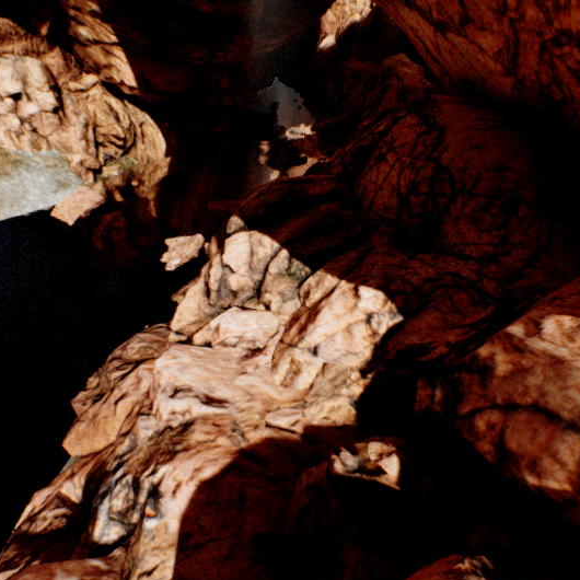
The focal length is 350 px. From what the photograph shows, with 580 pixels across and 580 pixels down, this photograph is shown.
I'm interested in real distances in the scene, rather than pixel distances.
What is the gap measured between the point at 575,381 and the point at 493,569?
6.48 ft

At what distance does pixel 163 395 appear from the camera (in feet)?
22.5

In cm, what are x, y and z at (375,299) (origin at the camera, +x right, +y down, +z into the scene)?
(193, 22, 771)

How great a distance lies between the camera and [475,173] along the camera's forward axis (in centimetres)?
818

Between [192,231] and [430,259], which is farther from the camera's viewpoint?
[192,231]

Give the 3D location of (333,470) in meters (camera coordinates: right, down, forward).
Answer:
(0.61, 2.49, 4.76)

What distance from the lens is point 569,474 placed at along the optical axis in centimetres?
290

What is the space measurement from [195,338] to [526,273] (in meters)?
7.90

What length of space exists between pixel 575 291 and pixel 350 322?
13.4 feet

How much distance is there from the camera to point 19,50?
2080 centimetres

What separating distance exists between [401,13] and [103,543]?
17.4m

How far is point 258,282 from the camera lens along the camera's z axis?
10323 mm

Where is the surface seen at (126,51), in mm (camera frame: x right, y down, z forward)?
(-10317, -15090, 23235)

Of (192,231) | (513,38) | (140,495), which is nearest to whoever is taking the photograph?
(140,495)

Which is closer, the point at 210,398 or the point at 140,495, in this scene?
the point at 140,495

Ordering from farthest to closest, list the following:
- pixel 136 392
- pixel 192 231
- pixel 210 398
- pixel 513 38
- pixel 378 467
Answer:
pixel 192 231, pixel 136 392, pixel 513 38, pixel 210 398, pixel 378 467

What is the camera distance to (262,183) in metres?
26.7

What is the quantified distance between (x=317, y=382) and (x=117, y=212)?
18494 mm

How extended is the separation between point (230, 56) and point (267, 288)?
2259cm

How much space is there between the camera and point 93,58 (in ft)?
76.7

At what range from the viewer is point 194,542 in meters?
4.54

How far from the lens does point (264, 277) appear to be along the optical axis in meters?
10.2
